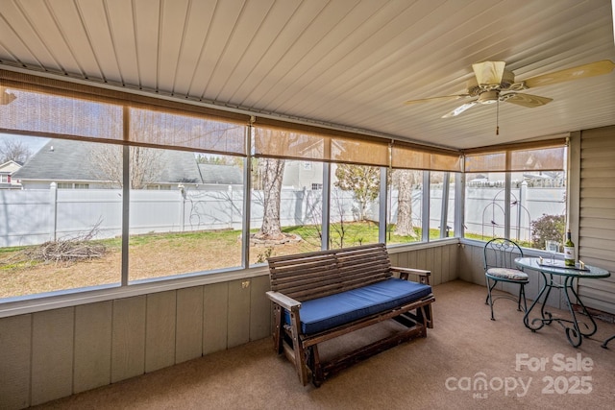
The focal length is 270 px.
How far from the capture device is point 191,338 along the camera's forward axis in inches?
96.4

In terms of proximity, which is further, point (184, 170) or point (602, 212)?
point (602, 212)

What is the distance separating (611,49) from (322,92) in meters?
1.83

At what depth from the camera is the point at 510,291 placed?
164 inches

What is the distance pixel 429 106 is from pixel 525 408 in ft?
8.28

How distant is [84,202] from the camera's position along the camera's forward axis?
87.4 inches

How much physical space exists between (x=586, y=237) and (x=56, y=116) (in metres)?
5.76

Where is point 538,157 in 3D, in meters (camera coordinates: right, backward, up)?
(3.34, -3.87, 0.68)

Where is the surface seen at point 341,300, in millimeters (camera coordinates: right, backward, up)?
(333, -2617, -930)

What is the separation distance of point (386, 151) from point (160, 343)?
3433 mm

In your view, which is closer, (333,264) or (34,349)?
(34,349)

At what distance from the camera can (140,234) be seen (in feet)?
8.18

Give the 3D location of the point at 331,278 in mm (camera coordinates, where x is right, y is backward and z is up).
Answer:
(255, -2895, -800)

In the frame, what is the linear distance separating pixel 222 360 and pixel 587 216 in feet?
15.4

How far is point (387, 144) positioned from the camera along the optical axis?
3789 mm

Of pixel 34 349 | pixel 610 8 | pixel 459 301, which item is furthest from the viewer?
pixel 459 301

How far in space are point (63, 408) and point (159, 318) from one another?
0.76 meters

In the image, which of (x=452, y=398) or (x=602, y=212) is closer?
(x=452, y=398)

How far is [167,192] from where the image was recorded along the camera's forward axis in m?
2.62

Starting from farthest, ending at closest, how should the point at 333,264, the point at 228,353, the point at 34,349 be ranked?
the point at 333,264
the point at 228,353
the point at 34,349

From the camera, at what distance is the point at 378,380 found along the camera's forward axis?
2154 millimetres

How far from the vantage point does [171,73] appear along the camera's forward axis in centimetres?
198

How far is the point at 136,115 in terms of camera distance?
2.21m
